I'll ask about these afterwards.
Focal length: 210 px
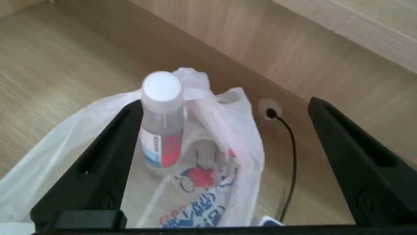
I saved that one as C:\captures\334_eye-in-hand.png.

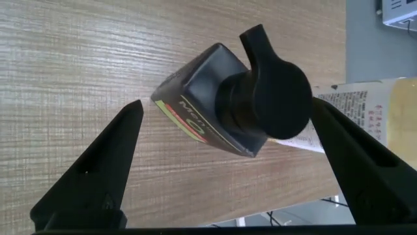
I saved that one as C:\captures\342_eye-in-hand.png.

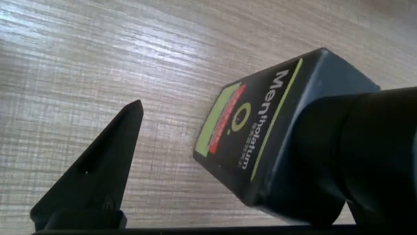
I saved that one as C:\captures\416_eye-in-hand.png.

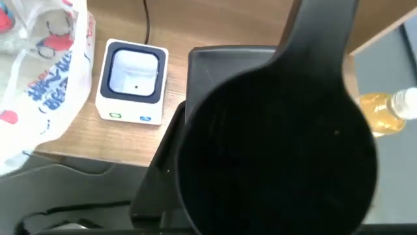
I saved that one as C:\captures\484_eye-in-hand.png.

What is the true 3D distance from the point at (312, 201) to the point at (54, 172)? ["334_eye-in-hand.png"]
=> A string stretched from the point at (312, 201) to the point at (54, 172) would measure 39.5cm.
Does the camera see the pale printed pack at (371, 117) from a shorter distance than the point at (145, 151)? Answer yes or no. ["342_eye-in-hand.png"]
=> Yes.
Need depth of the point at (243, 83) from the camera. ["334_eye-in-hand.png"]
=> The camera is separated from the point at (243, 83) by 46.7cm.
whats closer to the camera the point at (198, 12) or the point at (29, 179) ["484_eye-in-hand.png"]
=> Weighing the point at (198, 12) against the point at (29, 179) for camera distance, the nearer is the point at (198, 12).
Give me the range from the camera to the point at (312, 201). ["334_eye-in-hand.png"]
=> In camera coordinates, the point at (312, 201) has a depth of 37.2cm.
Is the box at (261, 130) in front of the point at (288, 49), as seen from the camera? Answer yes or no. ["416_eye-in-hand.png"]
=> Yes.
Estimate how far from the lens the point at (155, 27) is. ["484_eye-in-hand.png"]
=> The point at (155, 27) sits 42.6cm from the camera.
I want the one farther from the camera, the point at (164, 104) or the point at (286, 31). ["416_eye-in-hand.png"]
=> Of the point at (164, 104) and the point at (286, 31), the one with the larger depth is the point at (286, 31).
